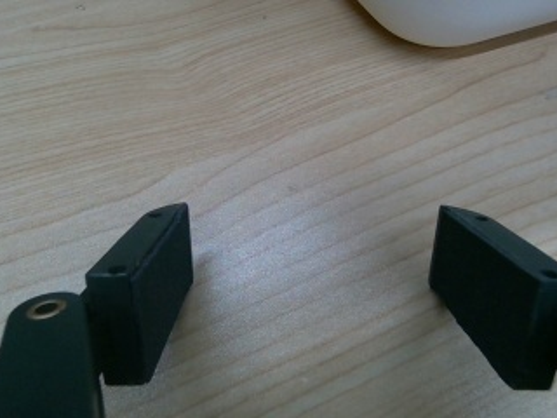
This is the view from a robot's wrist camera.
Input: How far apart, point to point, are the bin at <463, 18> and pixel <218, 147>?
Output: 10.1 cm
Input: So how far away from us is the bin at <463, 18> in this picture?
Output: 13.7 cm
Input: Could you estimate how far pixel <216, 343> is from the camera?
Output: 10.0 cm
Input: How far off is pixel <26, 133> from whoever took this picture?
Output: 13.1 cm
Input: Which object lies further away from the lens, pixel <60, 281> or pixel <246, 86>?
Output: pixel <246, 86>
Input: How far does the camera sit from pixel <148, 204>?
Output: 11.9 cm
